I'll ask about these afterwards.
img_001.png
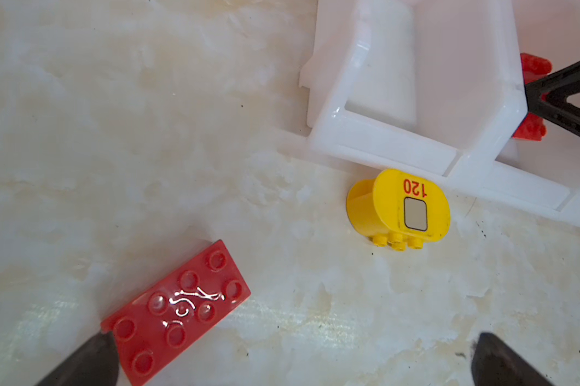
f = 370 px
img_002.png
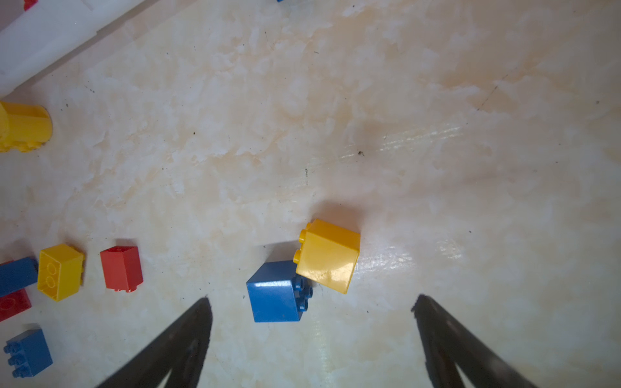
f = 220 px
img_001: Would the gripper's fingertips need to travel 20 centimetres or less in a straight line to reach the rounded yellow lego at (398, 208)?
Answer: yes
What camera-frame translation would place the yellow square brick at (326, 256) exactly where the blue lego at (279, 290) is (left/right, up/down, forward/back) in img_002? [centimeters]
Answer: 3.5 centimetres to the left, 2.8 centimetres down, 1.3 centimetres forward
